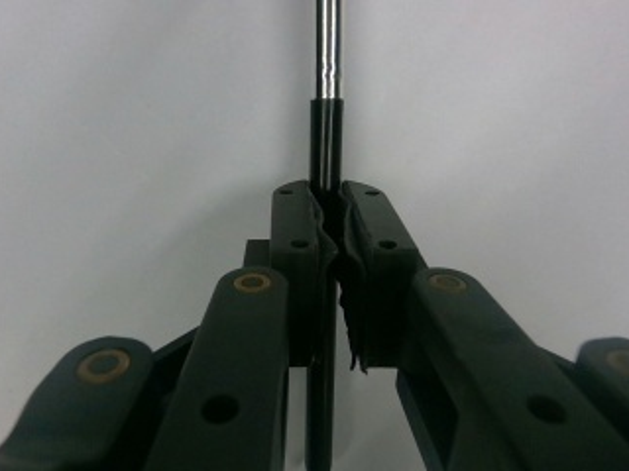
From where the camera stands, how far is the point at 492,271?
12.6 centimetres

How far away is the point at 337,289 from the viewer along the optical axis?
10.1 centimetres

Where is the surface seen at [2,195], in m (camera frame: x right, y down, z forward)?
(-0.082, -0.011, 0.107)

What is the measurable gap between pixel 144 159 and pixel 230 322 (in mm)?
65

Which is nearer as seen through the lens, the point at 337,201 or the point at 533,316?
the point at 337,201

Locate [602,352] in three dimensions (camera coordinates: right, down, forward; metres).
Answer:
(0.042, 0.017, 0.063)

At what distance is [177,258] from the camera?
0.378ft

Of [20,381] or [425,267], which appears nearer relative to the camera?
[425,267]

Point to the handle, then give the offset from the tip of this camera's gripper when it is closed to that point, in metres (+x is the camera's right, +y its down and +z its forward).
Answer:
(327,126), offset (-0.002, -0.028, -0.009)

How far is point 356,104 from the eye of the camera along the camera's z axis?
0.373ft

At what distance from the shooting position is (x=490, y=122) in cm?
11.8

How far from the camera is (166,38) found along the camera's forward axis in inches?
4.16

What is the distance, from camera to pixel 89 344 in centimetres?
6.1

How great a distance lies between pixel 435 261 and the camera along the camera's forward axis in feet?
0.405

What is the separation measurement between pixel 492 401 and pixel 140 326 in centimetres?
9.6

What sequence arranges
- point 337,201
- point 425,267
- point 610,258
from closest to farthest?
point 425,267 < point 337,201 < point 610,258

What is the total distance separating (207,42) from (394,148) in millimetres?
56

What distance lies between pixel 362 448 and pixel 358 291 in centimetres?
7.1
